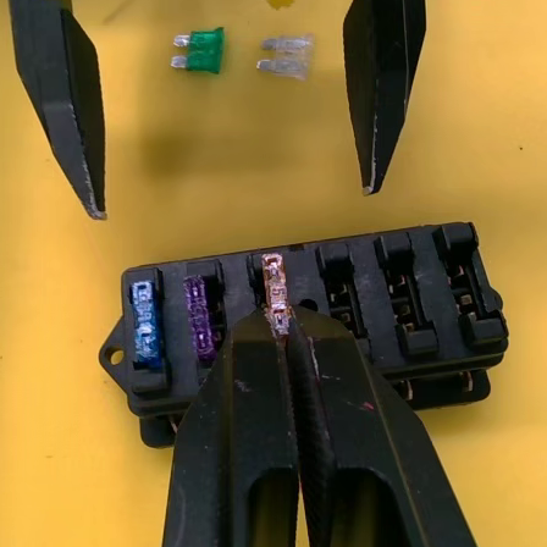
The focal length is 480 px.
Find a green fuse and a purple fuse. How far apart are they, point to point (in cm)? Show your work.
Green fuse: at (203, 43), depth: about 16.9 cm
Purple fuse: at (194, 283), depth: about 11.3 cm
Offset in the image plane: about 8.6 cm
Depth offset = 16.9 - 11.3 = 5.6 cm
Total distance = sqrt(offset in the image plane^2 + depth offset^2) = sqrt(8.6^2 + 5.6^2) = 10.3 cm
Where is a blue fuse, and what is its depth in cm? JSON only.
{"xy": [143, 293], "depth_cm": 11.3}
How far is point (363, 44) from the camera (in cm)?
12.3
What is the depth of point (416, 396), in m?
0.124
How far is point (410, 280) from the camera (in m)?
0.117
